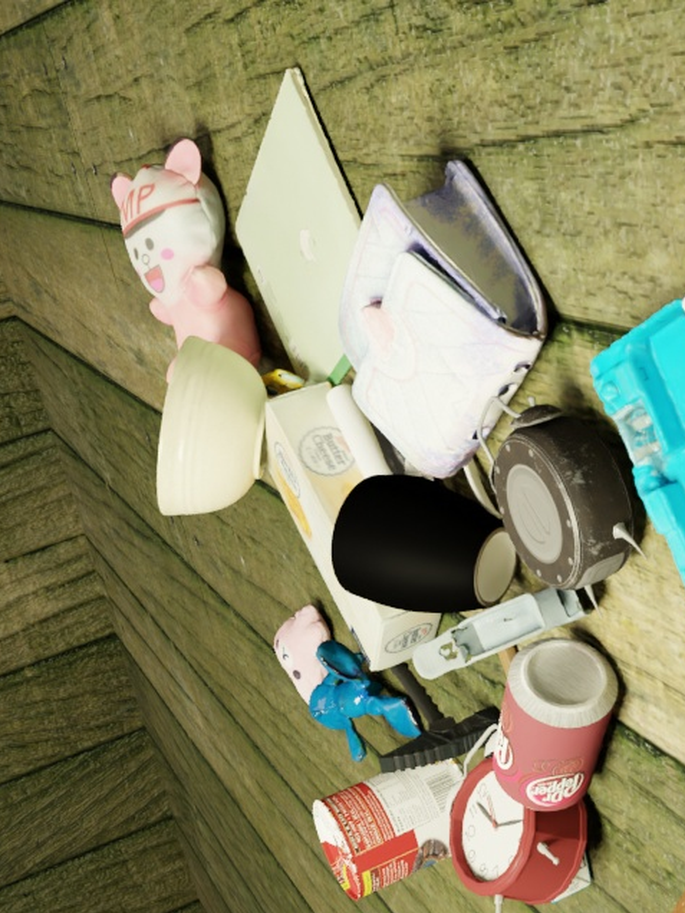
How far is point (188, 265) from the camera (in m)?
1.135
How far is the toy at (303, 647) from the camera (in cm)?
131.4
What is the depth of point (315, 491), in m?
1.002
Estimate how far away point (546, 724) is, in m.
0.767
